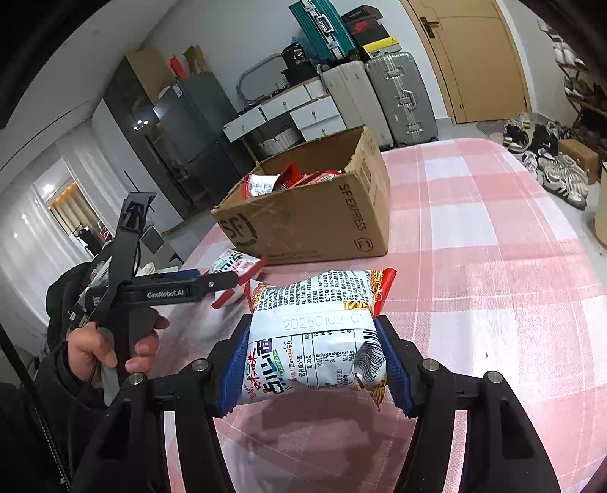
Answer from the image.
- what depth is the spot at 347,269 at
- 28 centimeters
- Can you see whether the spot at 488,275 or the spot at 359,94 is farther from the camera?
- The spot at 359,94
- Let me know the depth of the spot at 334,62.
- 143 centimeters
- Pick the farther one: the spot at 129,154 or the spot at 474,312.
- The spot at 129,154
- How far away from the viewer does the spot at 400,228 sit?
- 29 centimeters
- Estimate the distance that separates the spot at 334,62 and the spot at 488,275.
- 212 centimeters
